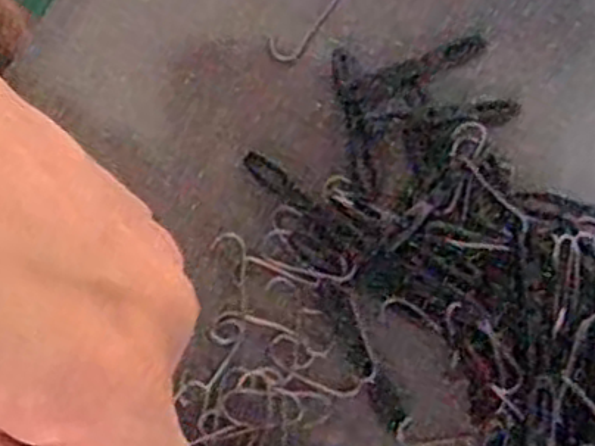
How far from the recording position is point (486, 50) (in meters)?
0.43

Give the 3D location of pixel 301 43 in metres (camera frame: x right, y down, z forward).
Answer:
(0.002, -0.081, 0.430)

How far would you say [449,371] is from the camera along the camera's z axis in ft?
1.29

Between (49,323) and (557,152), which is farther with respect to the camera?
(557,152)

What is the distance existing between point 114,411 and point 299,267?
0.831 ft

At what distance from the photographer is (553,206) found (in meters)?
0.41

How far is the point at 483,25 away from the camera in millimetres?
429

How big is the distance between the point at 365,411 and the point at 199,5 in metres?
0.20

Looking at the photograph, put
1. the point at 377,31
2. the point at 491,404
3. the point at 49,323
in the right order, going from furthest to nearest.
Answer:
1. the point at 377,31
2. the point at 491,404
3. the point at 49,323

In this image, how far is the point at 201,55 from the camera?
42.9 cm

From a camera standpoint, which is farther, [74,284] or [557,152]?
[557,152]

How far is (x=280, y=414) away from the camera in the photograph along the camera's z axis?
1.296ft

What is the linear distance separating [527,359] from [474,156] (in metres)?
0.09

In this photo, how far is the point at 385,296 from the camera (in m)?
0.40

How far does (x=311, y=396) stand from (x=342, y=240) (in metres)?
0.07

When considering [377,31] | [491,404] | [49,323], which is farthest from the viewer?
[377,31]

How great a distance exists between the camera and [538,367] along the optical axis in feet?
1.28

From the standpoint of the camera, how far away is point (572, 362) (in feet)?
1.28

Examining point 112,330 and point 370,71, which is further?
point 370,71

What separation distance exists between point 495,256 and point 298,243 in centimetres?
8.3

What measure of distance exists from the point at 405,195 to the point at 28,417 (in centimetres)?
27.4

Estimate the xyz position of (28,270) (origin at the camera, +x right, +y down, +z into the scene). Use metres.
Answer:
(-0.043, 0.008, 0.152)

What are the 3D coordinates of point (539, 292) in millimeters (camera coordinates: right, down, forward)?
(99, 28, 395)
